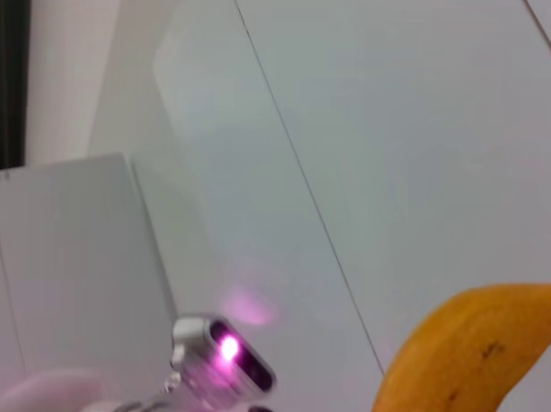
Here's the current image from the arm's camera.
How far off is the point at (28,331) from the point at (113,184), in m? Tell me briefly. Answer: About 0.43 meters.
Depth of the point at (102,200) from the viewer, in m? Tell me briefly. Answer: I'd estimate 1.49 meters.
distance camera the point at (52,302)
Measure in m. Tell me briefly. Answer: Roughly 1.36 meters from the viewpoint.
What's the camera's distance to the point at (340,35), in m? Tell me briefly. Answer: The camera is 0.56 meters from the point at (340,35).
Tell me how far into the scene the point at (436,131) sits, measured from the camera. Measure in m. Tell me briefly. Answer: 0.49 meters or so.
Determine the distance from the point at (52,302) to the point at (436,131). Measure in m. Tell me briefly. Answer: About 1.16 meters.
